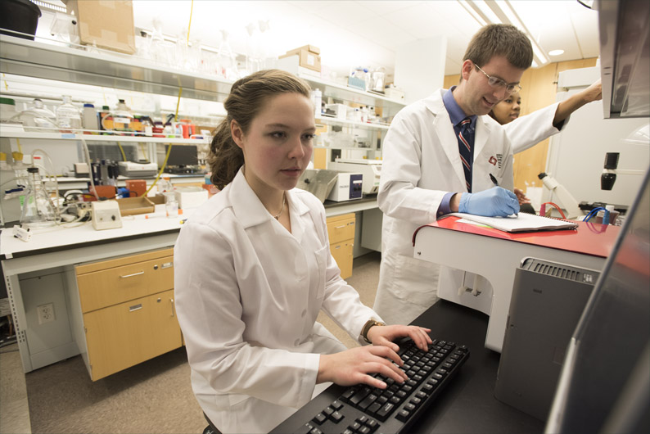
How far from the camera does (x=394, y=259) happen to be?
1.35 m

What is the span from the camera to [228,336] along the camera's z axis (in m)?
0.73

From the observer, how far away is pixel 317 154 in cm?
521

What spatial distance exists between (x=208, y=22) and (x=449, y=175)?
437 centimetres

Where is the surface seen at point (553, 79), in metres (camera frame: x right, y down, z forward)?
(3.90, -2.34, 5.43)

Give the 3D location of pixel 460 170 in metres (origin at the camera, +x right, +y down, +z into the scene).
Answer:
(0.54, -0.19, 1.28)

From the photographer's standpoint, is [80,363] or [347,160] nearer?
[80,363]

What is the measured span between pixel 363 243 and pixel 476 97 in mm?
2804

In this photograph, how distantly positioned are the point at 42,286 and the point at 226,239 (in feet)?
5.97

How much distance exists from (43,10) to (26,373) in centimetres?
205

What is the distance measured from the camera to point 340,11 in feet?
12.5

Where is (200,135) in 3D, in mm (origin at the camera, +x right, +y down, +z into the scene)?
(-941, -618, 2418)

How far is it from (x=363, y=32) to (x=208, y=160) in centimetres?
427

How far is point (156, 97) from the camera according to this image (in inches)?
169

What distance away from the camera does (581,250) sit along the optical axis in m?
0.59

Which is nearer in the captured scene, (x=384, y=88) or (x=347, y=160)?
(x=347, y=160)

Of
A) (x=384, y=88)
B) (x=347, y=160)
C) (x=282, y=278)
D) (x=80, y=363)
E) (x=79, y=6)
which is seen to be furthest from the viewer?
(x=384, y=88)

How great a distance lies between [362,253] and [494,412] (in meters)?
3.46

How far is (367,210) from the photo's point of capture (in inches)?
149

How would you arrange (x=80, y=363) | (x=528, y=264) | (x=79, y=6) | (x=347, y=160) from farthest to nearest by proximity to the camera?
(x=347, y=160) > (x=80, y=363) > (x=79, y=6) > (x=528, y=264)

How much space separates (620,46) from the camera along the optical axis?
0.37 m

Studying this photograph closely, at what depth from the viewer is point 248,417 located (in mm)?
778

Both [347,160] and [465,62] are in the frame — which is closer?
[465,62]
